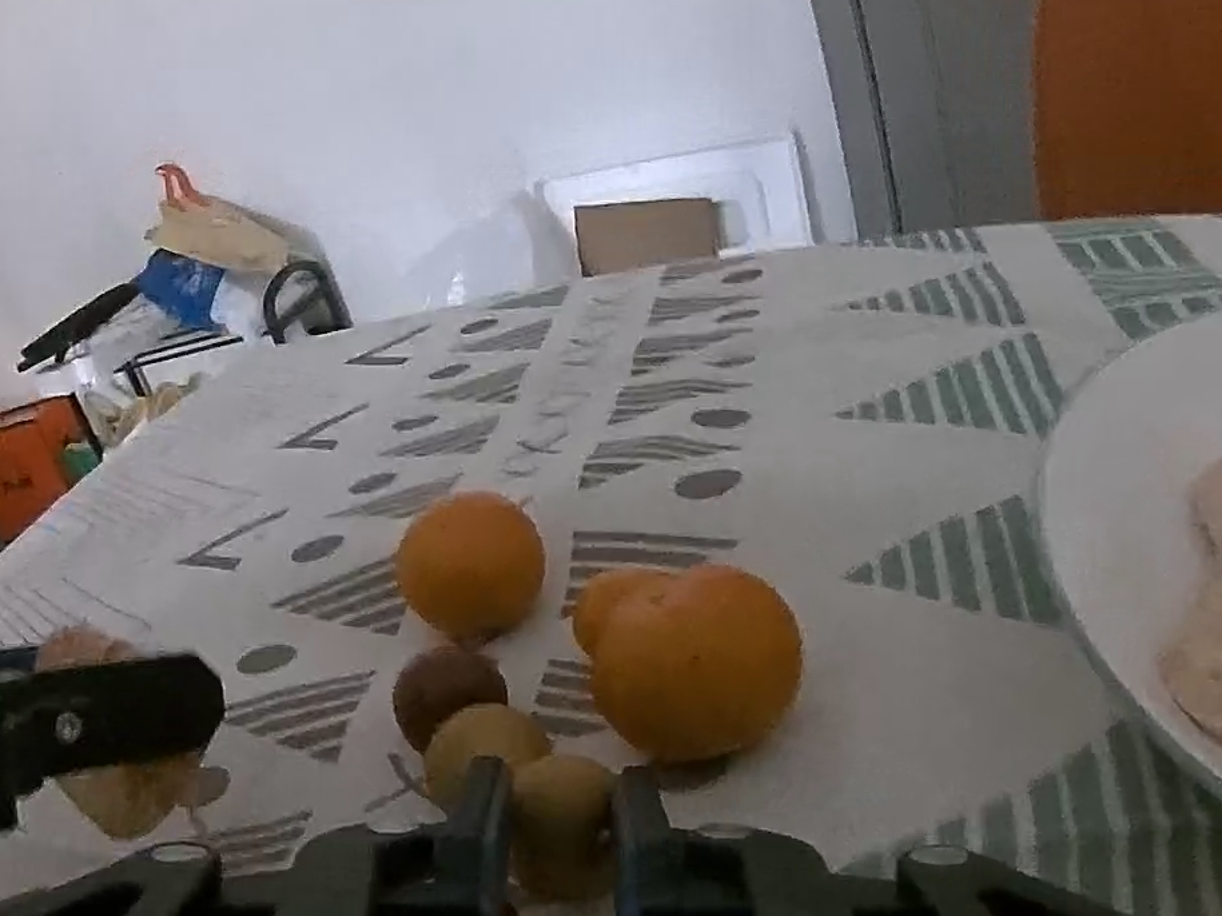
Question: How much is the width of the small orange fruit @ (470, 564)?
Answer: around 36 millimetres

